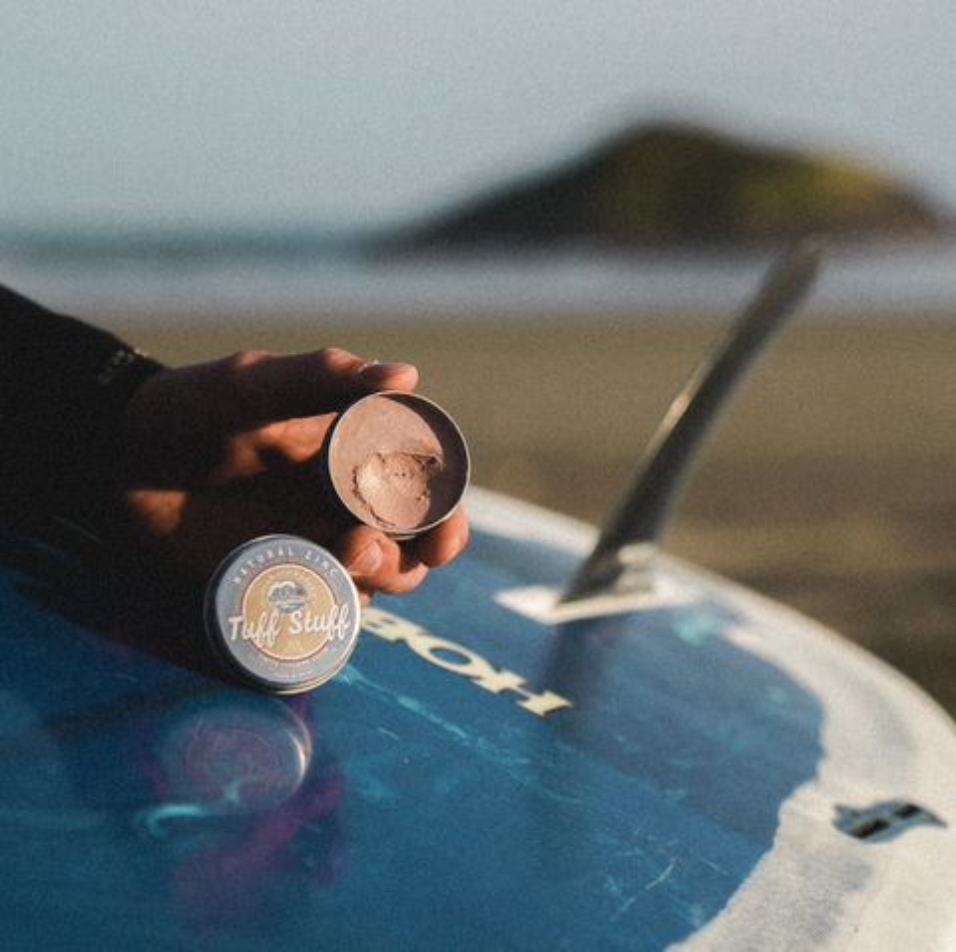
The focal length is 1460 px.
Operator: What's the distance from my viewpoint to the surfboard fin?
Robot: Looks like 74.9 cm.
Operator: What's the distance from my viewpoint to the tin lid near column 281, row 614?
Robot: Looks like 53.1 cm.
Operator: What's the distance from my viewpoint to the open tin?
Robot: Looks like 56.1 cm.
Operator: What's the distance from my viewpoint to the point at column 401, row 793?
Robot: Looks like 49.6 cm.
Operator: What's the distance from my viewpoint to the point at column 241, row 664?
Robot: Looks like 51.8 cm.
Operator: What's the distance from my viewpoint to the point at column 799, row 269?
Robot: Looks like 76.4 cm.
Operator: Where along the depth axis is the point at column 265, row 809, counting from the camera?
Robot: I'd say 47.4 cm.
